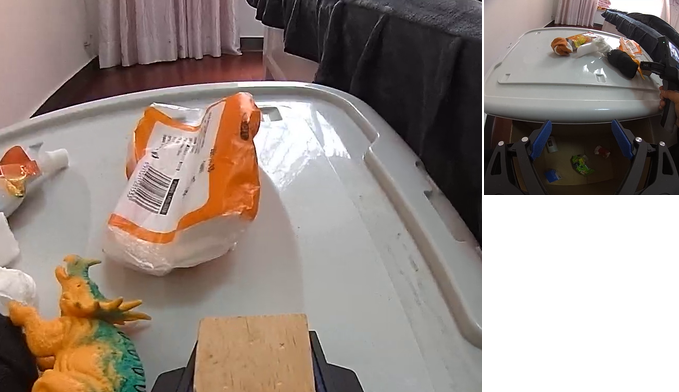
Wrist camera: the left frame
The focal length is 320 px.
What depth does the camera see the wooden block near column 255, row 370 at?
81 millimetres
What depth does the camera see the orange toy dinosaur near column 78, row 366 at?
80 millimetres
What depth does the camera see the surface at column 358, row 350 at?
115 millimetres
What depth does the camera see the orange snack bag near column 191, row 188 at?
144 millimetres
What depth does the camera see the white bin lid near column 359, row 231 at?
171 millimetres
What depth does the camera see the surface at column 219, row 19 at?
1610 millimetres
